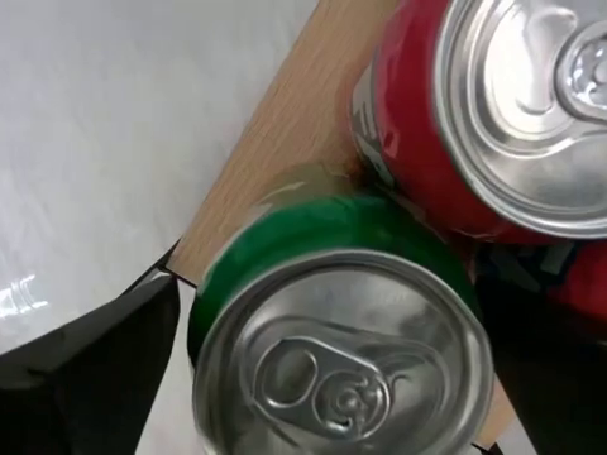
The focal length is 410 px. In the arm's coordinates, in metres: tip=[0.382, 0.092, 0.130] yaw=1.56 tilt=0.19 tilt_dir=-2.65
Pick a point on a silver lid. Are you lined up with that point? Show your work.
Silver lid: pixel (339, 348)
Where the gripper would land: (332, 298)
Offset right in the picture ≈ 0.001 m
Offset up in the picture ≈ 0.003 m
Picture right, in the arm's axes = (cos(yaw), sin(yaw)) = (cos(1.56), sin(1.56)) = (0.011, 1.000)
Picture up, in the arm's axes = (-sin(yaw), cos(yaw)) = (-1.000, 0.011)
Move = offset right × picture right + offset up × picture up = 0.001 × (0.011, 1.000) + 0.003 × (-1.000, 0.011) = (-0.003, 0.001) m
Goal = tip + move = (0.382, 0.092) + (-0.003, 0.001) = (0.379, 0.093) m
Distance to move = √((-0.003)² + 0.001²) = 0.003 m
Lined up (within 0.02 m)? 0.003 < 0.02, so yes
